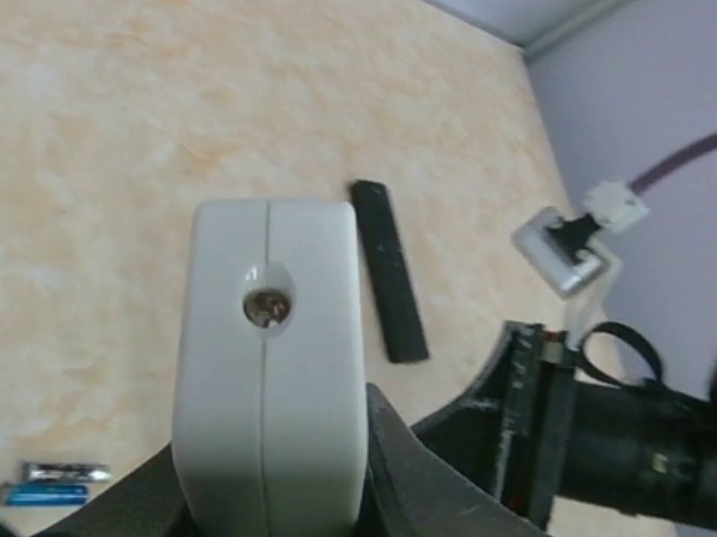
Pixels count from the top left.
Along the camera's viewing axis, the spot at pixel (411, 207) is 26.1 inches out.
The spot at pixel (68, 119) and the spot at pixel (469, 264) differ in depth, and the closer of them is the spot at pixel (68, 119).
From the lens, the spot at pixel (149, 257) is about 17.3 inches away.
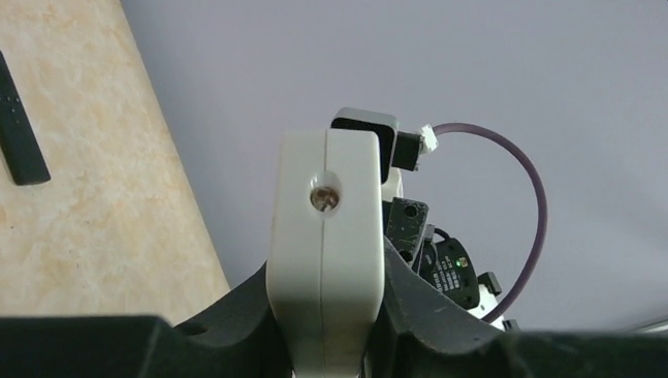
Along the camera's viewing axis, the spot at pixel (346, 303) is 3.4 inches out.
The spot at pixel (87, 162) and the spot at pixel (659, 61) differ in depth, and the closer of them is the spot at pixel (87, 162).
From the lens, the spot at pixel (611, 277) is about 33.2 inches away.
